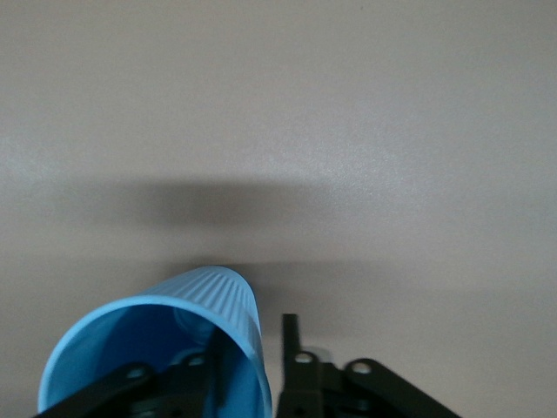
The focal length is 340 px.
> Tell me the distance between the camera and the cup located at (191,305).
Roughly 12.6 centimetres.
> Camera distance of point (49,199)?
Roughly 22.2 centimetres from the viewpoint.
> depth of point (144,238)
Roughly 22.4 centimetres.
> How far is the cup located at (191,305) away from point (49,199)?
It's about 16.0 centimetres.
